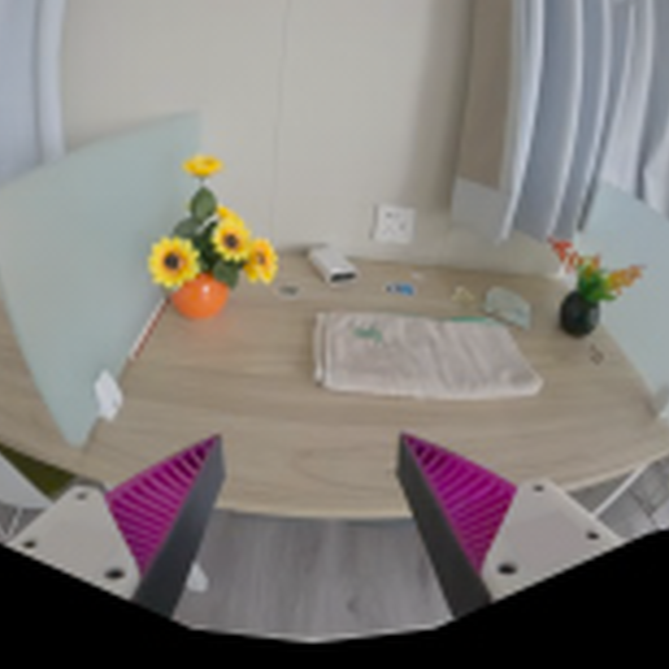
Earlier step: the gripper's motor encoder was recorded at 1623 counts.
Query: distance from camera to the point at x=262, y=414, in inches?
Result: roughly 19.4 inches
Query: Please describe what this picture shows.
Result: A two-fingered gripper with magenta ribbed inner surfaces faces a wooden table that holds a folded light-coloured cloth, two flower arrangements and several small items, with a wall and curtains behind.
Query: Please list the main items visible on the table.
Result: Two potted flower arrangements, a folded cloth, a white device and several small items
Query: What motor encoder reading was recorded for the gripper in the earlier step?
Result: 1623 counts
